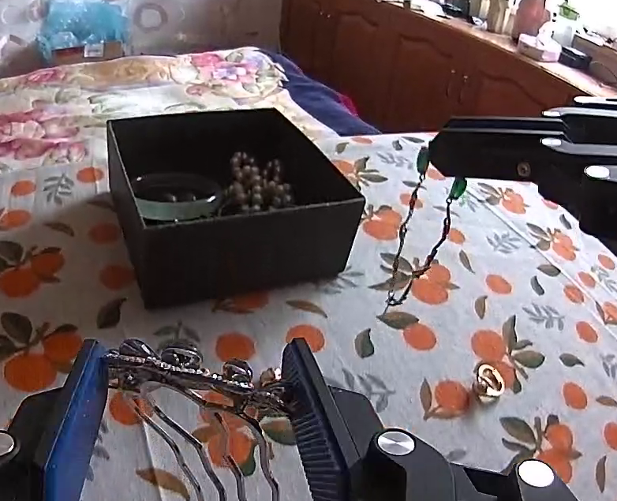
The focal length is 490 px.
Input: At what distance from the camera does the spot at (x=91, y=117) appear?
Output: 104.0cm
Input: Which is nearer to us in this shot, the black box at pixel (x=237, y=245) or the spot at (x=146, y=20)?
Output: The black box at pixel (x=237, y=245)
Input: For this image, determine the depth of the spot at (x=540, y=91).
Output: 125.8cm
